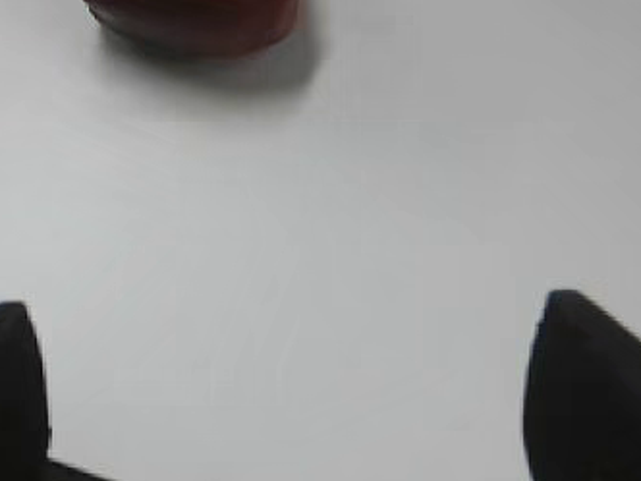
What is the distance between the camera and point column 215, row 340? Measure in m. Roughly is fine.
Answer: Maybe 0.29 m.
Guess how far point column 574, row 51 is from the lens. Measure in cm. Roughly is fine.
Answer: That's 35 cm.
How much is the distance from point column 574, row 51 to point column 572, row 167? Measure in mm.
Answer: Looks like 47 mm.
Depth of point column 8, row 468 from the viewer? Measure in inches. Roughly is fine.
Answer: Somewhere near 4 in.
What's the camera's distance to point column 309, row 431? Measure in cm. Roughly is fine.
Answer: Estimated at 29 cm.
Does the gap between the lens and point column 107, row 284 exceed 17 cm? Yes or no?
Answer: Yes
